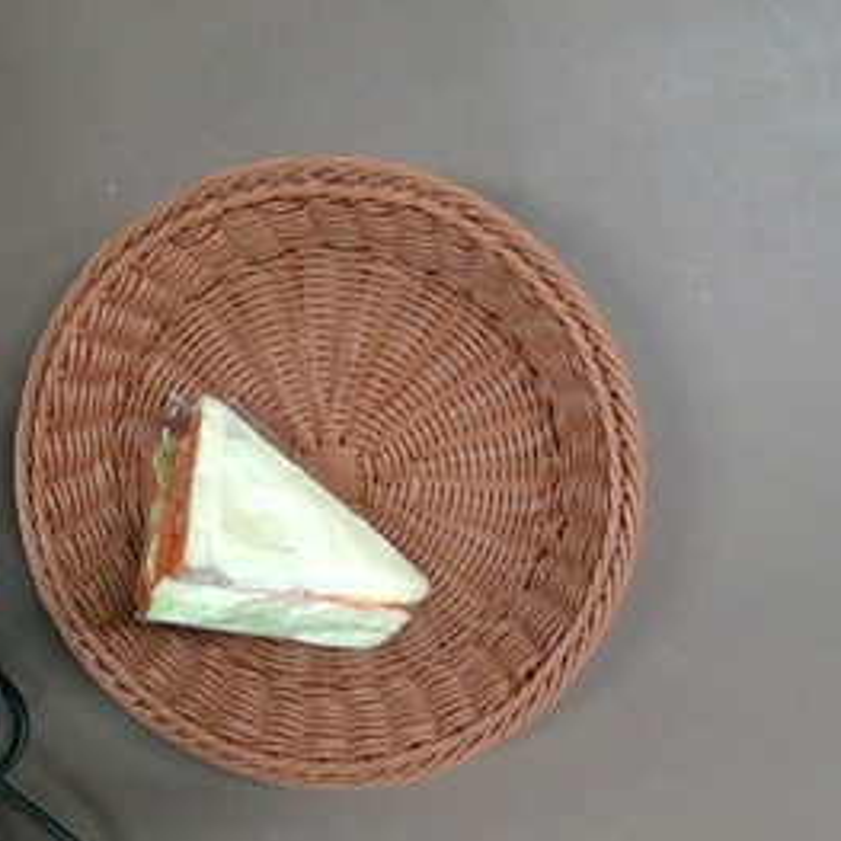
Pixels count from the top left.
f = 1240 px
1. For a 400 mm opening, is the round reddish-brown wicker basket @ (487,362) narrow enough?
Yes
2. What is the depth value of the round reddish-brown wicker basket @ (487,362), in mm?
Around 595 mm
